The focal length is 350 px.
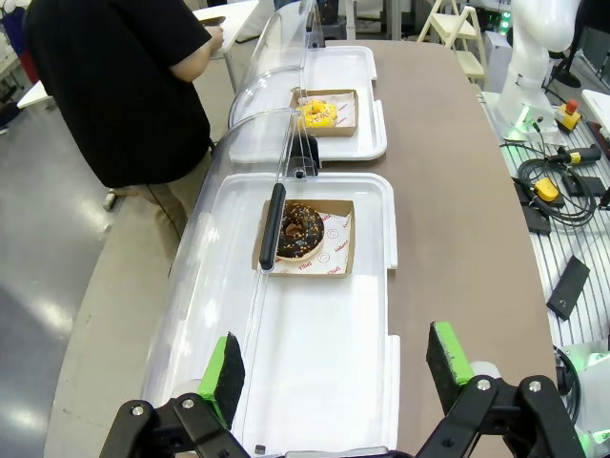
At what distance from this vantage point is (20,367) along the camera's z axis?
131.3 cm

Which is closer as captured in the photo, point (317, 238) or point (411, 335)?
point (411, 335)

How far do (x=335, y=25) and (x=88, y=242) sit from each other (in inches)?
86.23

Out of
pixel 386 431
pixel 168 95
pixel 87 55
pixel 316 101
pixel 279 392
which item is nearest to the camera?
pixel 386 431

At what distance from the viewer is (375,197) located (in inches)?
22.02

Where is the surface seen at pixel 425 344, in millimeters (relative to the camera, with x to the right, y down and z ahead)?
(162, 149, 428)

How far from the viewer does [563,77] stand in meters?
2.26

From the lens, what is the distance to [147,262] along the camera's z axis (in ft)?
5.34

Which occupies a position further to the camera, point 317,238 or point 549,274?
point 549,274

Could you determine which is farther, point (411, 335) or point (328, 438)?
point (411, 335)

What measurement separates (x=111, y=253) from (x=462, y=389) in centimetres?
193.9

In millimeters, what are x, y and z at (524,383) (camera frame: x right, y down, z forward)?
(68, 46, 84)

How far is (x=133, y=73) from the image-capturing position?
1.697 feet

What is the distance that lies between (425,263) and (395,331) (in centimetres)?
11.7

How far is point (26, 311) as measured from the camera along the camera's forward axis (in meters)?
1.52

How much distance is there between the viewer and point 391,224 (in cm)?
51.2

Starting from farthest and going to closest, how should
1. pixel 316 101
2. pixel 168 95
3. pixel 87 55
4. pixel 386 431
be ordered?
1. pixel 316 101
2. pixel 168 95
3. pixel 87 55
4. pixel 386 431

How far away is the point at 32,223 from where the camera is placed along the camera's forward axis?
1.91 metres

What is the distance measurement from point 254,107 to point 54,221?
2.11 metres

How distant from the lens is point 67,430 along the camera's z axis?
1.13 metres

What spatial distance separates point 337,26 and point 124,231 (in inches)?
76.56

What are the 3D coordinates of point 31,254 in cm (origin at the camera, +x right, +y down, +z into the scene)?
(-178.3, 13.3, 175.9)

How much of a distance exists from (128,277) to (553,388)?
1804 millimetres
